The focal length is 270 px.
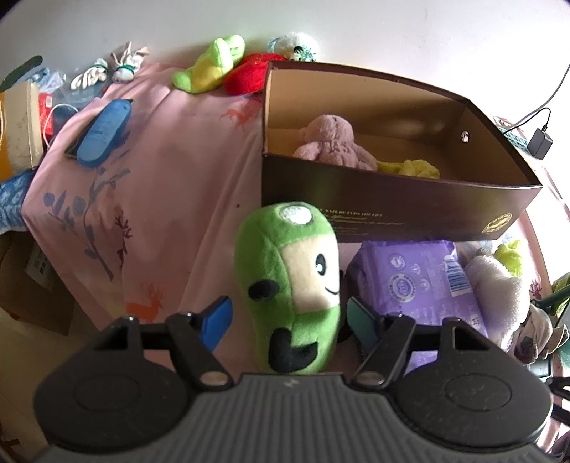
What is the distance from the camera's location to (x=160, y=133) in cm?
34.3

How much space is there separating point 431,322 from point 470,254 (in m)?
0.16

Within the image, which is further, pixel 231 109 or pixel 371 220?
pixel 231 109

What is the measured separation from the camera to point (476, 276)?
0.590 feet

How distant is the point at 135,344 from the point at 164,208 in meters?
0.24

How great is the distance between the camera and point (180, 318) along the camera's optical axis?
9.3cm

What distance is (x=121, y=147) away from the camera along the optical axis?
0.34 meters

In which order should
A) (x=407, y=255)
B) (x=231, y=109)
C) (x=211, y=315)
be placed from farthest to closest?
1. (x=231, y=109)
2. (x=407, y=255)
3. (x=211, y=315)

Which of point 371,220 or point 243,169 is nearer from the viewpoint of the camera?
point 371,220

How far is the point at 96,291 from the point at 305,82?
44.2 cm

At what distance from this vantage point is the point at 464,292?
17.2 centimetres

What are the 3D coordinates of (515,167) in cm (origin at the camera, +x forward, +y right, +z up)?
(23.5, 27.6, 8.6)

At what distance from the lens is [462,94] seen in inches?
20.50

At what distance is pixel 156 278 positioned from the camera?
0.853 ft

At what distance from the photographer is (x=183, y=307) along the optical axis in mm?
214

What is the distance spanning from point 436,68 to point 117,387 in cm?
73.6

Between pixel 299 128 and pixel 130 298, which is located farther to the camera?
pixel 299 128

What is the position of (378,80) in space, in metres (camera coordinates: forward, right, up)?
(0.299, 0.113, 0.208)

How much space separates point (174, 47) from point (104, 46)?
224 mm

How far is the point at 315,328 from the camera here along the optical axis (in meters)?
0.15

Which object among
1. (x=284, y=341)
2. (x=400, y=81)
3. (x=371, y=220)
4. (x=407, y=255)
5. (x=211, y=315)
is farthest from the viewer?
(x=400, y=81)

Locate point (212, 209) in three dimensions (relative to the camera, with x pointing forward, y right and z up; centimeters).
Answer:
(28.2, -8.9, 3.0)

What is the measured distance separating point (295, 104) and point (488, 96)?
0.60 m
